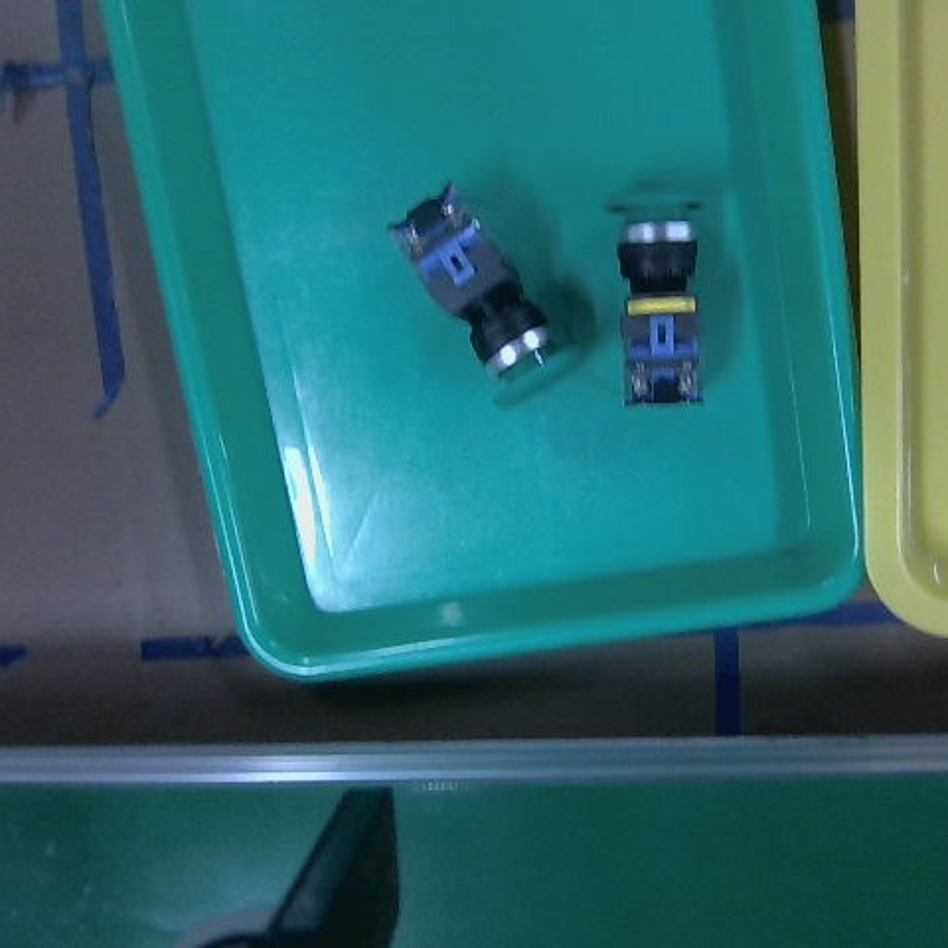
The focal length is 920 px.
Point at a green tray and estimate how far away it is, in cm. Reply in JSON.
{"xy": [413, 518], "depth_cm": 37.7}
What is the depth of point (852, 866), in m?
0.320
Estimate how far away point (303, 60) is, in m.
0.351
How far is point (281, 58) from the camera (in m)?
0.352
